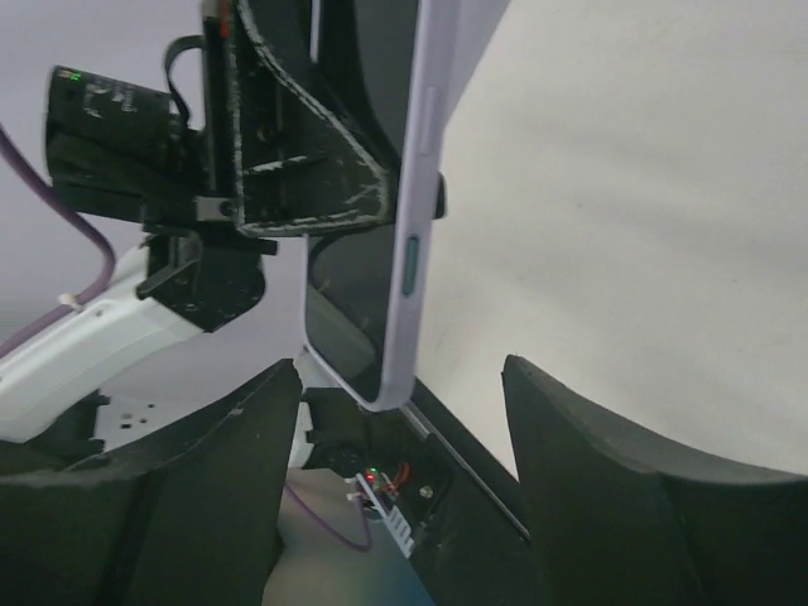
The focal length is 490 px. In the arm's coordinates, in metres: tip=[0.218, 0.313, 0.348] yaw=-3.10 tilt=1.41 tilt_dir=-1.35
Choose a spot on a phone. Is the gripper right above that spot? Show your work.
Phone: pixel (383, 53)
Spot straight below the gripper: (748, 468)
Gap right in the image ~ 0.033 m (as if seen from straight overhead; perspective puts the point's pixel left of the landing spot)
Gap up in the image ~ 0.076 m
Image right, in the arm's axes = (cos(yaw), sin(yaw)) = (cos(-3.10), sin(-3.10)) = (-0.999, -0.042)
Image up, in the arm's axes = (-sin(yaw), cos(yaw)) = (0.042, -0.999)
Move = gap right * image right + gap up * image up = 0.033 * (-0.999, -0.042) + 0.076 * (0.042, -0.999) = (-0.030, -0.077) m
New position = tip + move = (0.218, 0.313) + (-0.030, -0.077) = (0.188, 0.236) m
Distance to move = sqrt((-0.030)**2 + (-0.077)**2) = 0.083 m
Lined up (within 0.02 m)? 0.083 >= 0.02, so no
